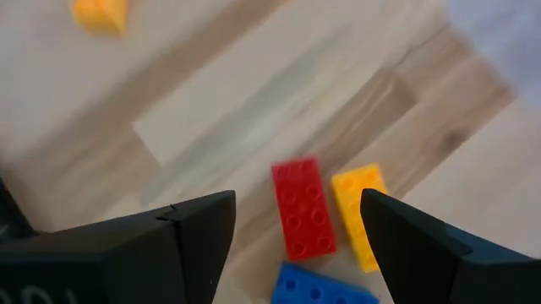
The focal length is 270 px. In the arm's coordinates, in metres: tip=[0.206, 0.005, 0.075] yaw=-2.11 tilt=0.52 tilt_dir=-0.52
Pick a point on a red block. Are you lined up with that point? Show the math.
Red block: pixel (308, 233)
Where the gripper would land: (289, 201)
Error right in the picture ≈ 0.012 m
Error up in the picture ≈ -0.023 m
Picture right, in the arm's axes = (cos(yaw), sin(yaw)) = (cos(-2.11), sin(-2.11)) = (-0.513, -0.858)
Picture up, in the arm's axes = (-sin(yaw), cos(yaw)) = (0.858, -0.513)
Move = error right * picture right + error up * picture up = 0.012 * (-0.513, -0.858) + (-0.023) * (0.858, -0.513) = (-0.026, 0.002) m
Goal = tip + move = (0.206, 0.005) + (-0.026, 0.002) = (0.180, 0.007) m
Distance to move = sqrt((-0.026)^2 + 0.002^2) = 0.026 m
Lined up (within 0.02 m)? 0.026 >= 0.02, so no
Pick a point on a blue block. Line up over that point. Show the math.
Blue block: pixel (305, 287)
Where the gripper would land: (289, 201)
Error right in the picture ≈ 0.009 m
Error up in the picture ≈ -0.058 m
Picture right, in the arm's axes = (cos(yaw), sin(yaw)) = (cos(-2.11), sin(-2.11)) = (-0.513, -0.858)
Picture up, in the arm's axes = (-sin(yaw), cos(yaw)) = (0.858, -0.513)
Move = error right * picture right + error up * picture up = 0.009 * (-0.513, -0.858) + (-0.058) * (0.858, -0.513) = (-0.054, 0.022) m
Goal = tip + move = (0.206, 0.005) + (-0.054, 0.022) = (0.152, 0.027) m
Distance to move = sqrt((-0.054)^2 + 0.022^2) = 0.058 m
Lined up already (within 0.02 m)? 0.058 >= 0.02, so no
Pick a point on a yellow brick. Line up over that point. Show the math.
Yellow brick: pixel (100, 13)
Where the gripper would land: (289, 201)
Error right in the picture ≈ -0.154 m
Error up in the picture ≈ 0.152 m
Picture right, in the arm's axes = (cos(yaw), sin(yaw)) = (cos(-2.11), sin(-2.11)) = (-0.513, -0.858)
Picture up, in the arm's axes = (-sin(yaw), cos(yaw)) = (0.858, -0.513)
Move = error right * picture right + error up * picture up = -0.154 * (-0.513, -0.858) + 0.152 * (0.858, -0.513) = (0.209, 0.054) m
Goal = tip + move = (0.206, 0.005) + (0.209, 0.054) = (0.415, 0.059) m
Distance to move = sqrt(0.209^2 + 0.054^2) = 0.216 m
Lined up already (within 0.02 m)? 0.216 >= 0.02, so no
